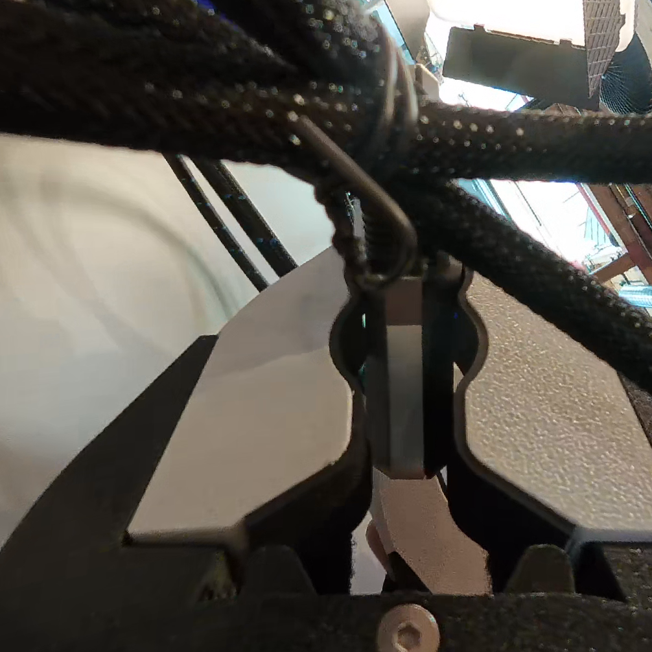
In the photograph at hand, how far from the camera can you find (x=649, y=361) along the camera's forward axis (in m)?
0.06

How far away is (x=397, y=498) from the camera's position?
160mm

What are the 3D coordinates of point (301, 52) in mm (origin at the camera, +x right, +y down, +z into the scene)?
(-2, -30, 55)

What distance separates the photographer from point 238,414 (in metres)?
0.08

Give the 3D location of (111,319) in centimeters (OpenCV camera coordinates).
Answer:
(-6.8, -0.4, 18.6)

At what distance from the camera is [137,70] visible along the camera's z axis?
52 mm

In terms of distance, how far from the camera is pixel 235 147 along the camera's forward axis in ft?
0.19

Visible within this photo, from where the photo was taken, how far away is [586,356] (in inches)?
3.28

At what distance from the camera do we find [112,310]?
18.7cm

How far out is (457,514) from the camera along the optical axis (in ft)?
0.25

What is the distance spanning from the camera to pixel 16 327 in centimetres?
15.2
